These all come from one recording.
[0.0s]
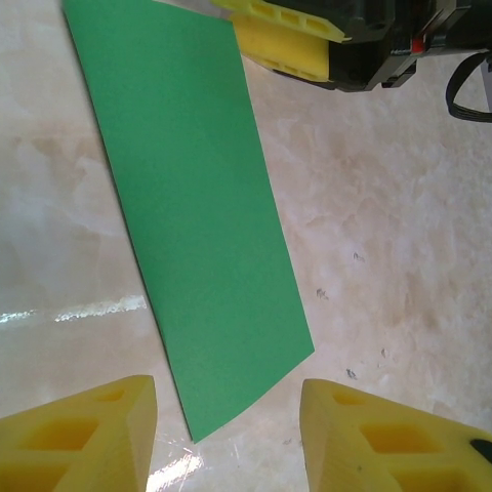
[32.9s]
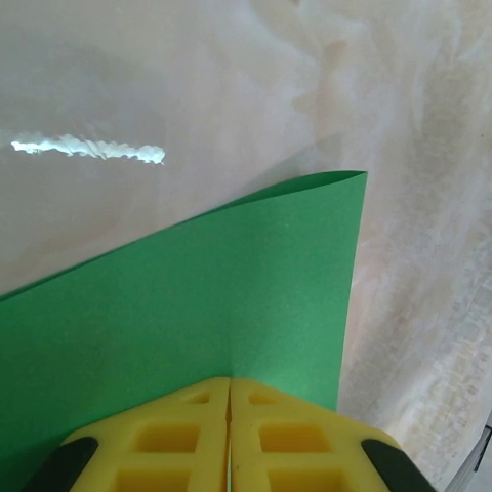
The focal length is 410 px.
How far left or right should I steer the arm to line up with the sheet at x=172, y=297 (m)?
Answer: 0.010 to the left
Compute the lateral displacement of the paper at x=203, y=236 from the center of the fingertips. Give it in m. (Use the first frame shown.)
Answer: 0.012 to the left
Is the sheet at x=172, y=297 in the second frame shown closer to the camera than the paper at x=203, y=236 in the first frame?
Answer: Yes.
